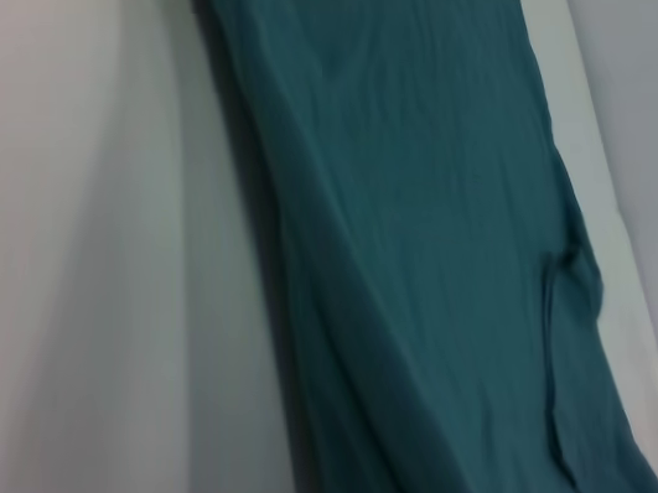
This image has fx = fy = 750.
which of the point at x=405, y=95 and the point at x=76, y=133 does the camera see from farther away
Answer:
The more distant is the point at x=405, y=95.
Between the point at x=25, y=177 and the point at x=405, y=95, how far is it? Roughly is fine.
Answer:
Close to 270 mm.
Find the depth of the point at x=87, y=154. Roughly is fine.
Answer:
I'd say 210 mm.
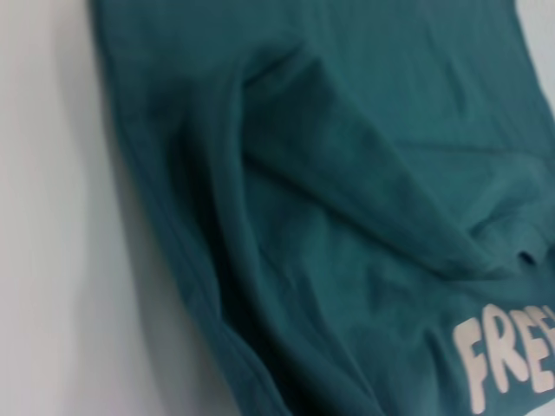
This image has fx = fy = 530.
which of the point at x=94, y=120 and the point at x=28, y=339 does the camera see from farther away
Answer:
The more distant is the point at x=94, y=120.
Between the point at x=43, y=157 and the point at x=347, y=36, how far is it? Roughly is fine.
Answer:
Close to 224 mm.
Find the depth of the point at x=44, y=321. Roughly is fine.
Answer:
I'd say 161 mm.
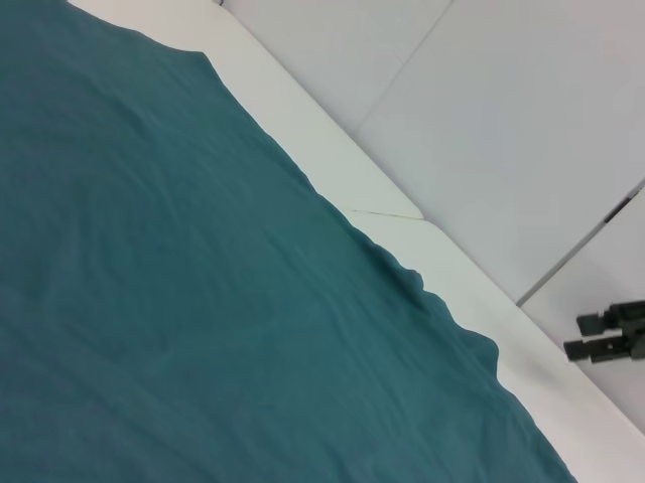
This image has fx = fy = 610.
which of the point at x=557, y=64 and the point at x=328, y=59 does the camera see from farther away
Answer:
The more distant is the point at x=328, y=59.
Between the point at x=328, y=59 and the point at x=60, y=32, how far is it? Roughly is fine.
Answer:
Close to 531 mm.
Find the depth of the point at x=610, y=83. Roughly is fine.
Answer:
I'd say 783 mm.
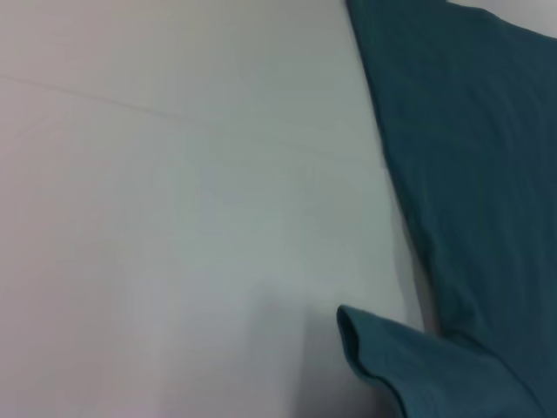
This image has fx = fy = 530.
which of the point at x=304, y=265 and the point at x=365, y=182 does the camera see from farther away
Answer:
The more distant is the point at x=365, y=182.
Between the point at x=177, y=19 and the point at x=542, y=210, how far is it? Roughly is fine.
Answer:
Close to 313 mm.
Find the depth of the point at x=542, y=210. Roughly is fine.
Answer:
I'd say 409 mm.
